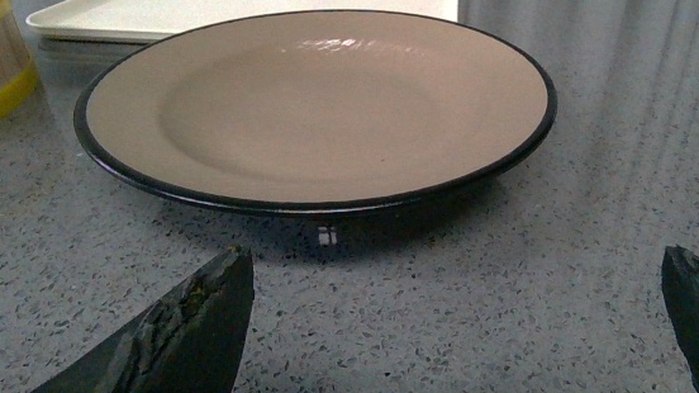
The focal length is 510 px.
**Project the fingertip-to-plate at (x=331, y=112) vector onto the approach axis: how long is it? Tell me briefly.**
About 176 mm.

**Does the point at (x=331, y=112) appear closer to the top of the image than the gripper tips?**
Yes.

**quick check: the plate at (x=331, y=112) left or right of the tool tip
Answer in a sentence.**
For the plate at (x=331, y=112), it's left.

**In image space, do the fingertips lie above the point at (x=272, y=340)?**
Yes.

